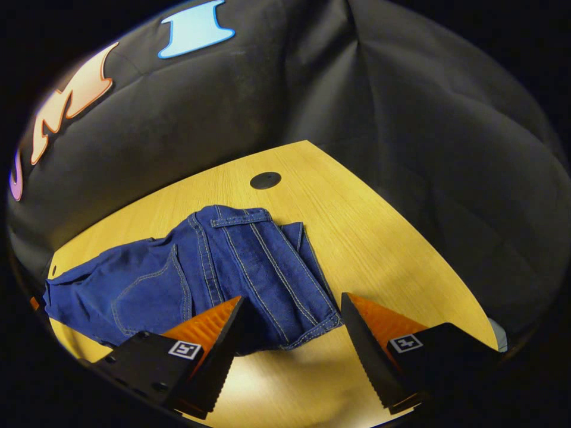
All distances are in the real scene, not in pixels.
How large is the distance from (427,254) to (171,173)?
1.606 ft

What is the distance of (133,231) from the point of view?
27.9 centimetres

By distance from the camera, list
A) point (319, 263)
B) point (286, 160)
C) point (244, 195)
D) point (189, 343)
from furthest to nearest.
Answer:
point (286, 160)
point (244, 195)
point (319, 263)
point (189, 343)

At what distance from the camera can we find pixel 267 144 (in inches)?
16.77

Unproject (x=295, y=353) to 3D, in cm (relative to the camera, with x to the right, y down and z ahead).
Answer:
(0.7, 13.0, 11.6)

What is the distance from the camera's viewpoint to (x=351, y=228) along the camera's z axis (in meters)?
0.210

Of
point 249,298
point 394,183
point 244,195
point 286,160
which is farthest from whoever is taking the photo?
point 394,183

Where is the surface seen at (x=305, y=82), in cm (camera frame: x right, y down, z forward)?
(4.3, -35.3, 34.5)

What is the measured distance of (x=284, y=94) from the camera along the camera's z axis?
352 millimetres

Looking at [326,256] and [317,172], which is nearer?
[326,256]

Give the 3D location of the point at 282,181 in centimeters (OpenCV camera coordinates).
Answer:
(-0.5, -6.0, 30.7)

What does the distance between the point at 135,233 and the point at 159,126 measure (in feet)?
0.800

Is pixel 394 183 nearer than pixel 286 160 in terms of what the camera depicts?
No

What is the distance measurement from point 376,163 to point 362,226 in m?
0.382

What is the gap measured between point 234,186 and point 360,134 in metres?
0.373

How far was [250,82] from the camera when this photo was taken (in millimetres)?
305

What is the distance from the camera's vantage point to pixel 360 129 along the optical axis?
44.2 centimetres

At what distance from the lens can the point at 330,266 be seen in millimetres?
177

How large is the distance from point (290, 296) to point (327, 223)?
0.367ft

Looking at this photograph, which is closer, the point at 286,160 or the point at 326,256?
the point at 326,256

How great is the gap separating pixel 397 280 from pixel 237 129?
41.7cm

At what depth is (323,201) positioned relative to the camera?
0.254 meters

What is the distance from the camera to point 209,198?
12.06 inches
